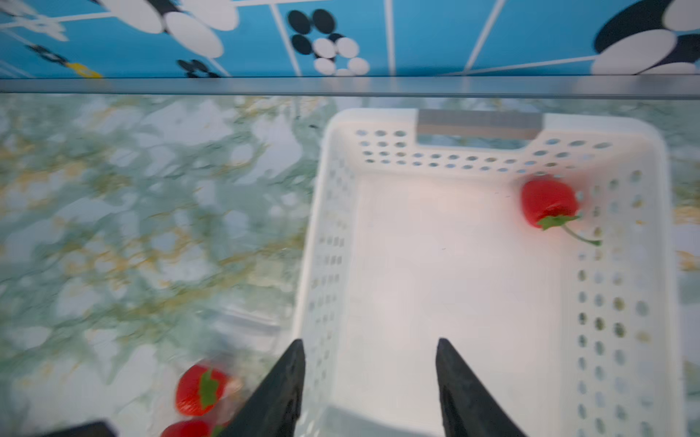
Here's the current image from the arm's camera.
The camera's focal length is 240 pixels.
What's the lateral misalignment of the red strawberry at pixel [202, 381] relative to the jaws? 15.0 cm to the left
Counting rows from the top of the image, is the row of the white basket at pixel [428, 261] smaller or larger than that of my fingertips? smaller
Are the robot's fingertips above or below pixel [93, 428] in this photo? above
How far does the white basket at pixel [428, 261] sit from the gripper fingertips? 14.5 cm
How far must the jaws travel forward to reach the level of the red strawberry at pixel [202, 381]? 7.3 cm
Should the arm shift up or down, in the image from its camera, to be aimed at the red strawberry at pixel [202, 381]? down
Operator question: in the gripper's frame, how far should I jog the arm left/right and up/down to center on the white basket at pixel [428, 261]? 5.9 cm to the right, then 5.0 cm down
